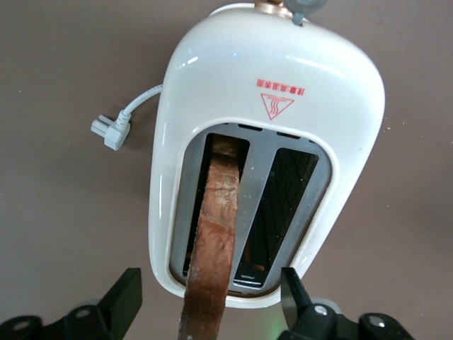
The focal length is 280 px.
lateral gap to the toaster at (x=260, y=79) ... 2.5 centimeters right
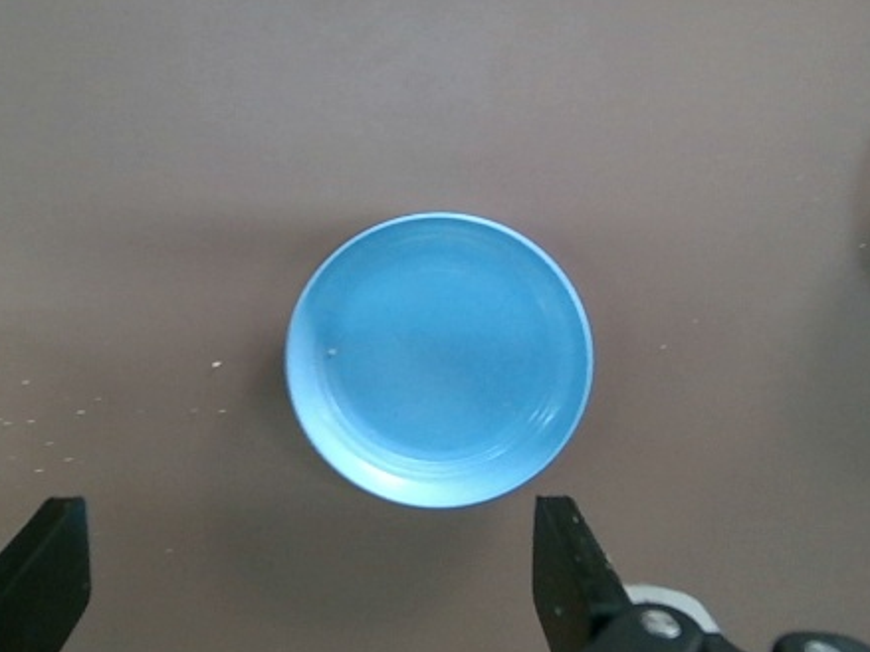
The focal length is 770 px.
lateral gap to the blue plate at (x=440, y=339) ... 6.3 centimeters right
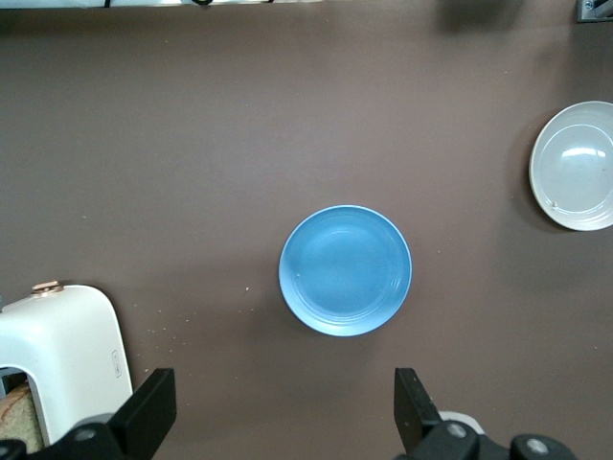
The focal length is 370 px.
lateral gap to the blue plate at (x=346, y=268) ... 6.5 centimeters right
